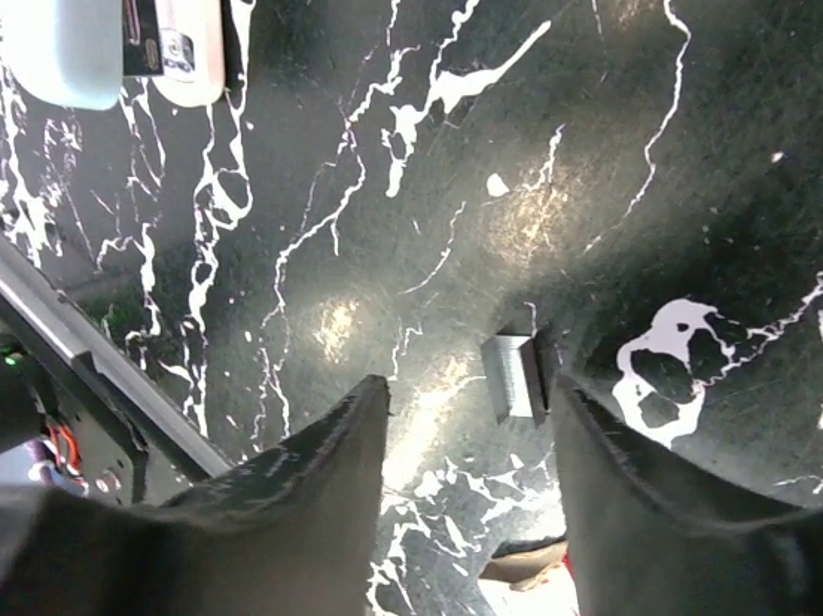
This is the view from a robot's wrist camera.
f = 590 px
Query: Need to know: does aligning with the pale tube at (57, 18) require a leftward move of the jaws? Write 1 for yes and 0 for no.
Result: 1
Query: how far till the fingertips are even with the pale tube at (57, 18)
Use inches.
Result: 2.6
